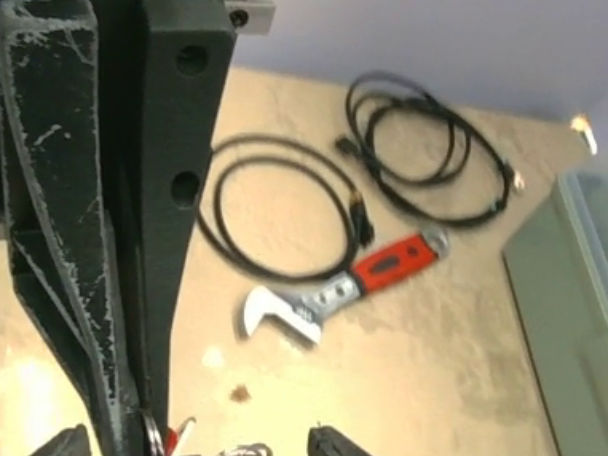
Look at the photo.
Input: What's the depth to the surface at (15, 40)?
Output: 145 mm, roughly.
Input: What's the depth to the surface at (358, 19)?
Output: 767 mm, roughly.
Input: What's the depth to the surface at (74, 359)?
Output: 197 mm, roughly.
Input: What's the depth to the surface at (304, 420)?
Output: 548 mm, roughly.
Input: What's the depth to the surface at (570, 53)?
Output: 881 mm, roughly.
Input: What's the depth to the surface at (412, 289)?
Output: 676 mm, roughly.
